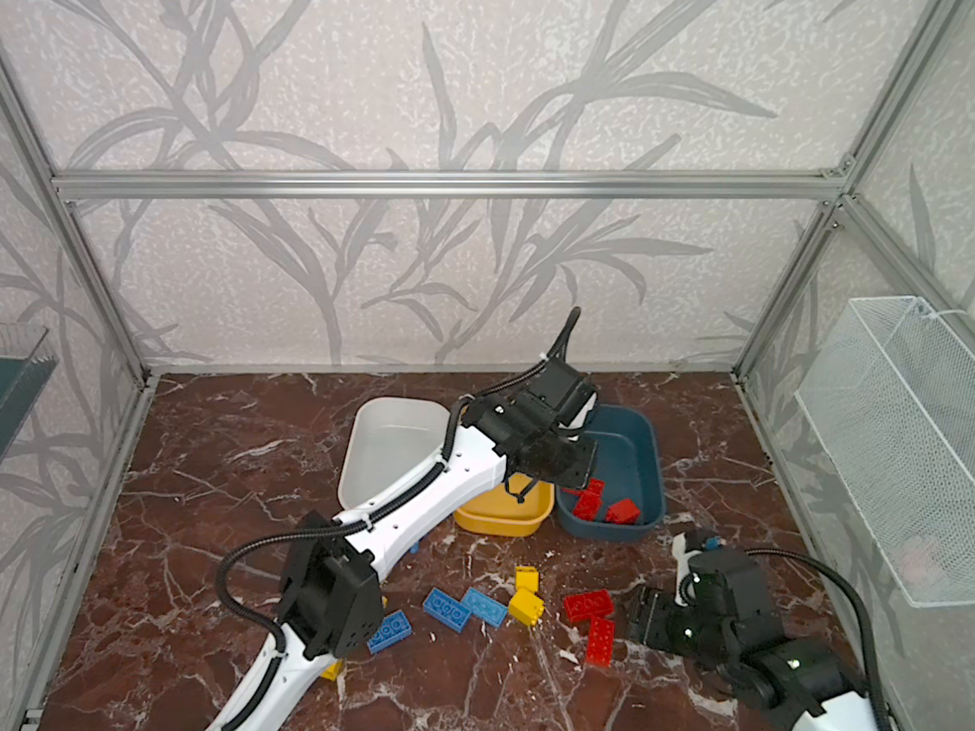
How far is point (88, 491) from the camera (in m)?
1.105
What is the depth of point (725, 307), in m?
1.171
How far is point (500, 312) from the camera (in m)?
1.183
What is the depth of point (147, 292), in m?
1.131
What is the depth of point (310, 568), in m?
0.590
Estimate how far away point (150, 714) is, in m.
0.838
